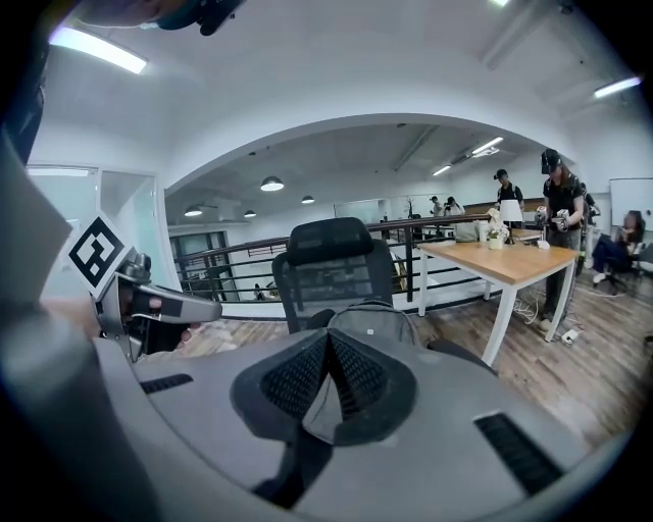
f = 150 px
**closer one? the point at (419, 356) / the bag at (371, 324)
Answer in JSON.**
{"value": "point at (419, 356)"}

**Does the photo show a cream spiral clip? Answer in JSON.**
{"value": false}

